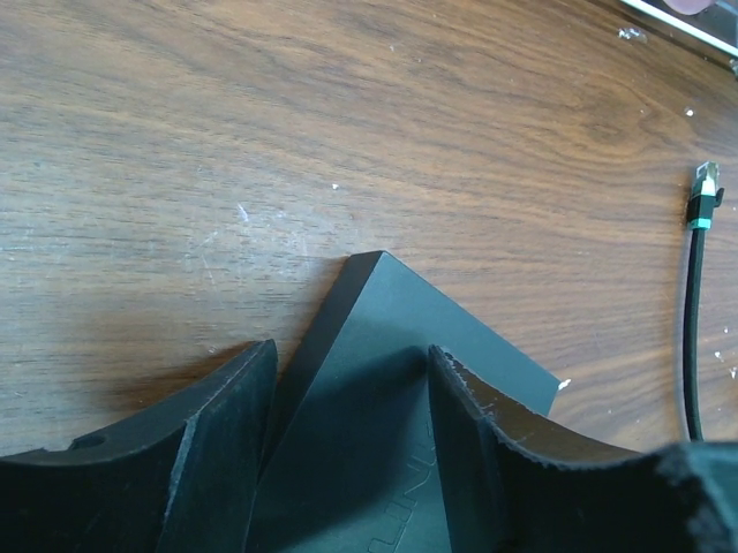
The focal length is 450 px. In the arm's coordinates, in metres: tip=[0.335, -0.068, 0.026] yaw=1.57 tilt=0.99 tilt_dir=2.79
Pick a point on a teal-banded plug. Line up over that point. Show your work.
Teal-banded plug: pixel (706, 196)
Going straight down, the gripper lands at: (351, 354)
Gap right in the image ≈ 0.243 m
Gap up in the image ≈ 0.083 m
Image right, in the arm's axes = (cos(yaw), sin(yaw)) = (cos(1.57), sin(1.57)) = (0.001, 1.000)
Image up, in the arm's axes = (-sin(yaw), cos(yaw)) = (-1.000, 0.001)
Move = gap right * image right + gap up * image up = 0.243 * (0.001, 1.000) + 0.083 * (-1.000, 0.001) = (-0.083, 0.243) m
Goal = tip + move = (0.335, -0.068) + (-0.083, 0.243) = (0.252, 0.175) m
Distance to move = sqrt((-0.083)^2 + 0.243^2) = 0.257 m
Lined up already (within 0.02 m)? 0.257 >= 0.02, so no
